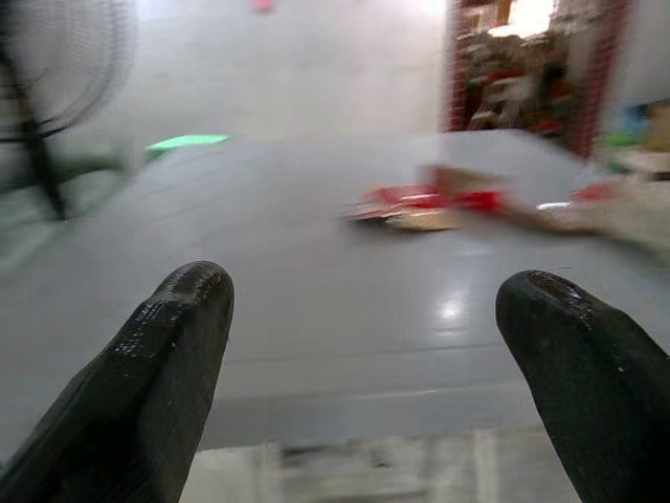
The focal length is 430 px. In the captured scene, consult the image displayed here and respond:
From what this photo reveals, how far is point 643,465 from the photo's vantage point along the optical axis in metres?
0.061

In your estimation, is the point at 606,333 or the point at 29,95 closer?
the point at 606,333

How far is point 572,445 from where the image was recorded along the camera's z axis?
0.075 m

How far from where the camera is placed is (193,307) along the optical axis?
0.252 ft

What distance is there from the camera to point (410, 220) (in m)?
0.504

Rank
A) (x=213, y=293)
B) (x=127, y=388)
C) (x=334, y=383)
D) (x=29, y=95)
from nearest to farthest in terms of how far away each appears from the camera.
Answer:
1. (x=127, y=388)
2. (x=213, y=293)
3. (x=334, y=383)
4. (x=29, y=95)

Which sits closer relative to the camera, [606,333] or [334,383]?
[606,333]

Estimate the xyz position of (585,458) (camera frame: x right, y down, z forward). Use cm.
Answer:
(4.2, 3.5, 7.2)

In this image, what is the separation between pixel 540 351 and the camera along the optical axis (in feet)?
0.281

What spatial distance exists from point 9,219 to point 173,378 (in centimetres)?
99.1

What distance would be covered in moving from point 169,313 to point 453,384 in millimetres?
289

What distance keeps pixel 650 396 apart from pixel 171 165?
1005mm

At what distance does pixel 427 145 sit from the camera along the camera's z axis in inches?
39.45

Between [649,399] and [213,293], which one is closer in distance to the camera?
[649,399]

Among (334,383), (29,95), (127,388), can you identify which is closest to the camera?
(127,388)

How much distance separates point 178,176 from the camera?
879mm

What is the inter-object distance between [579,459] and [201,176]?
2.885 ft

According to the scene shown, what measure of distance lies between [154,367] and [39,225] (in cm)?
86.5

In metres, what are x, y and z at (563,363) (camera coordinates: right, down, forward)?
(0.042, 0.021, 0.078)

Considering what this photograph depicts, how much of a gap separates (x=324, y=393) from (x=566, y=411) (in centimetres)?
26.3

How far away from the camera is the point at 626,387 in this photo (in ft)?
0.207

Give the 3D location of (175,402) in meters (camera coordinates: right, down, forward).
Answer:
(-0.026, 0.024, 0.068)

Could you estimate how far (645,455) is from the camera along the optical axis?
0.060 metres
